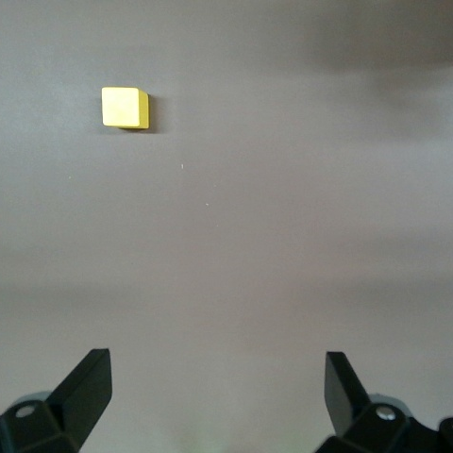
<question>I'm aiming for the yellow block at (125, 106): left or right from here?</question>
<answer>left</answer>
<question>From where this photo was taken, how far away is the yellow block at (125, 106)?</question>
<answer>about 0.485 metres</answer>
<question>As the gripper's camera sees it, which way, up or down, to aim at the yellow block at (125, 106)?</question>
<answer>up</answer>
